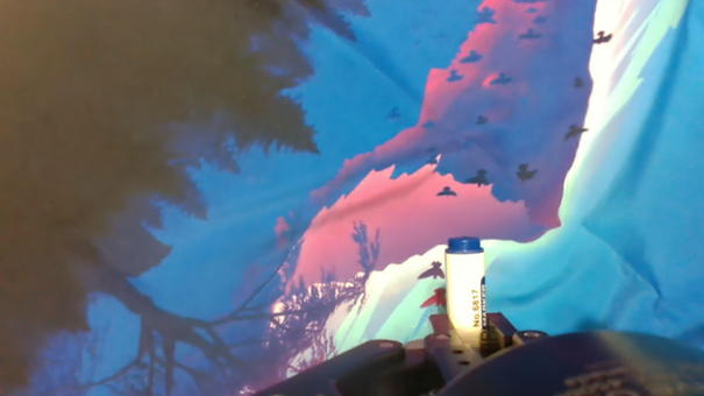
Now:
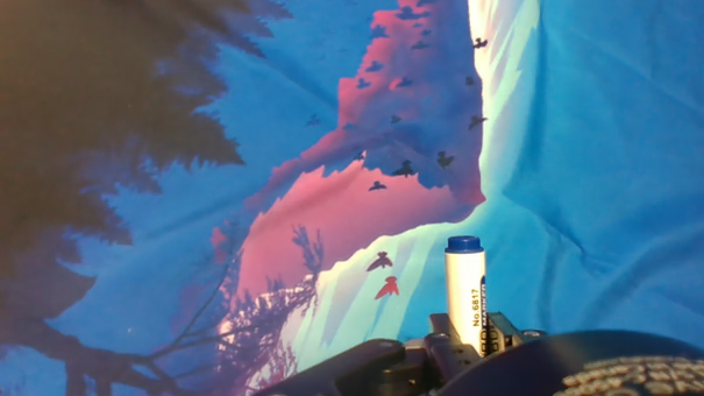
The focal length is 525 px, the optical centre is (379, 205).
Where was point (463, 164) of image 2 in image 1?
[546, 180]
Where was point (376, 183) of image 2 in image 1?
[446, 189]
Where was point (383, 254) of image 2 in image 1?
[437, 264]
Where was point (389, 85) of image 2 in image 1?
[483, 80]
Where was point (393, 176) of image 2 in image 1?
[465, 184]
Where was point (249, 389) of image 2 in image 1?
[290, 368]
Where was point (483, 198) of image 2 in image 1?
[558, 223]
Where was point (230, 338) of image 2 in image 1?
[281, 318]
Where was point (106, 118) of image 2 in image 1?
[198, 92]
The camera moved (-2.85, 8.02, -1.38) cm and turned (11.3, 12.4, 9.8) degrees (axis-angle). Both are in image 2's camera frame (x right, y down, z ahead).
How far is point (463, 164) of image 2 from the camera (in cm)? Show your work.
In image 1: (546, 180)
Lens distortion: small
Without the rotation = (546, 180) rotated by (-11.3, -12.4, -9.8) degrees = (430, 265)
Disparity in y = 265 - 164 = 101 px
Pixels from centre = 265 - 205 = 60 px
Depth = (focal length * move down - pixels from centre * move ahead) / disparity = (525 * 8.02 - 60 * (-1.38)) / 101 = (4210.5 - (-82.8)) / 101 = 4293.3 / 101 = 42.5 cm
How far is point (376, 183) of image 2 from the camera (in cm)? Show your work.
In image 1: (446, 189)
Lens distortion: small
Without the rotation = (446, 189) rotated by (-11.3, -12.4, -9.8) degrees = (337, 292)
Disparity in y = 292 - 183 = 109 px
Pixels from centre = 292 - 205 = 87 px
Depth = (focal length * move down - pixels from centre * move ahead) / disparity = (525 * 8.02 - 87 * (-1.38)) / 109 = (4210.5 - (-120.06)) / 109 = 4330.56 / 109 = 39.7 cm
